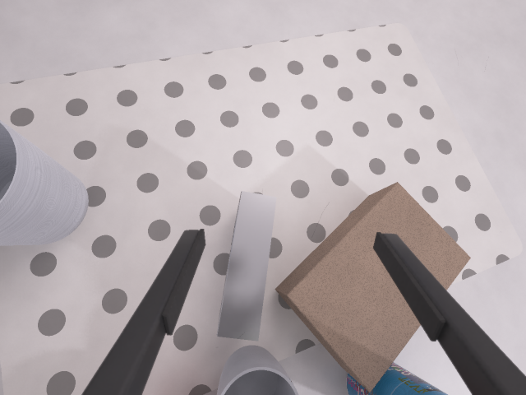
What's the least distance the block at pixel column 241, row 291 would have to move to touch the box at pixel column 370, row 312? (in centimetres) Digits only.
2.2
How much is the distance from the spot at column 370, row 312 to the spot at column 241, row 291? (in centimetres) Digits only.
11.5
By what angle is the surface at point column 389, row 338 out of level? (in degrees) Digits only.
0
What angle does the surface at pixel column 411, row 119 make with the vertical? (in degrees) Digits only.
90
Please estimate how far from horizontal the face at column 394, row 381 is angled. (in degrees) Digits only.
90
